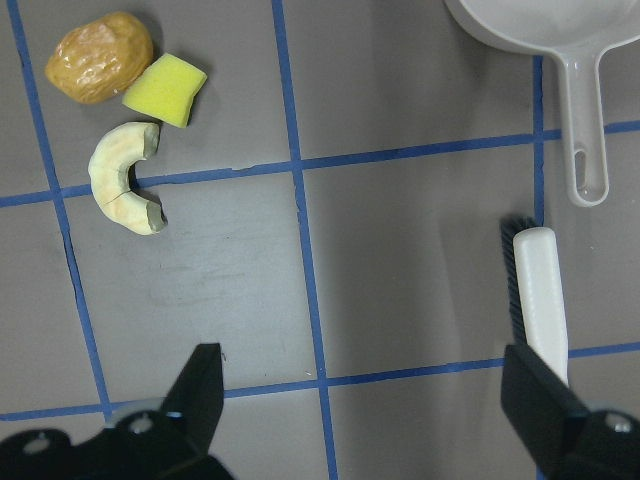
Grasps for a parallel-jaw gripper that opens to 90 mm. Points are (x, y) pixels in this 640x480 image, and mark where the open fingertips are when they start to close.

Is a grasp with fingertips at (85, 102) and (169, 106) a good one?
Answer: No

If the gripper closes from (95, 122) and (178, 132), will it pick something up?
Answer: No

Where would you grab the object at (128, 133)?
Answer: [[85, 174], [172, 213]]

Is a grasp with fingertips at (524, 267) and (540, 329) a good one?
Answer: No

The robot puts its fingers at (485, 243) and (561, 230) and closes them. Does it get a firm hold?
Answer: No

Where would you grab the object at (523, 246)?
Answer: [[499, 310], [565, 287]]

